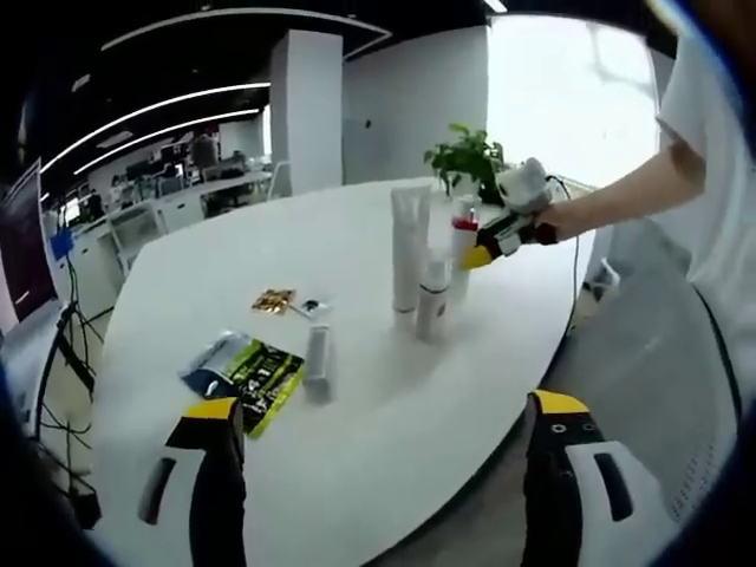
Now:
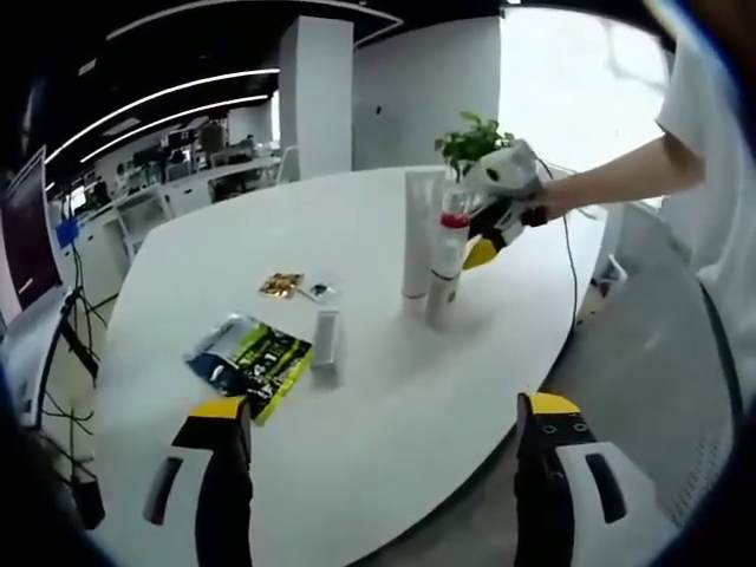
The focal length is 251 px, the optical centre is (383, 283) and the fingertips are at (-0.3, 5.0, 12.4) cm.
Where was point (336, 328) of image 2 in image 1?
[327, 343]
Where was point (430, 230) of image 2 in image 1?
[418, 245]
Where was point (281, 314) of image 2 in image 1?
[274, 330]
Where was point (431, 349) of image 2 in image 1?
[423, 361]
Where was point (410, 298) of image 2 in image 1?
[401, 312]
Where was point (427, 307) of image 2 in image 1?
[417, 321]
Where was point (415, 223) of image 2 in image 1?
[402, 238]
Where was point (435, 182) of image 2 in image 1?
[421, 197]
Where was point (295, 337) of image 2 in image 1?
[288, 352]
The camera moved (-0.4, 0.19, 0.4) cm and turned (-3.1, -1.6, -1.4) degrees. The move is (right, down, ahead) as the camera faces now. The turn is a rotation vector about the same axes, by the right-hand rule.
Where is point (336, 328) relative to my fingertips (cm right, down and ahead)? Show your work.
Match in image 1: (327, 343)
Lens distortion: small
With the camera's turn undone = (327, 343) rotated by (3.1, 1.6, 1.4) degrees = (334, 327)
Disparity in x = 334 - 336 = -2 px, too small to triangulate
Depth by eye ≈ 28.1 cm
Right of the camera ≈ -5.4 cm
Down from the camera ≈ 5.1 cm
From the fingertips = (right, down, depth) - fingertips = (-5.4, 5.1, 28.1) - (-0.3, 5.0, 12.4) = (-5.1, 0.1, 15.7) cm
Between the fingers? no
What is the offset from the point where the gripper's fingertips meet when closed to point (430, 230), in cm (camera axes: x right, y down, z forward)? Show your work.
Match in image 1: (418, 245)
Lens distortion: small
With the camera's turn undone = (418, 245) rotated by (3.1, 1.6, 1.4) degrees = (427, 232)
Disparity in x = 427 - 430 = -3 px, too small to triangulate
Depth by eye ≈ 27.5 cm
Right of the camera ≈ 5.3 cm
Down from the camera ≈ -5.9 cm
From the fingertips = (right, down, depth) - fingertips = (5.3, -5.9, 27.5) - (-0.3, 5.0, 12.4) = (5.6, -10.9, 15.1) cm
Between the fingers? no
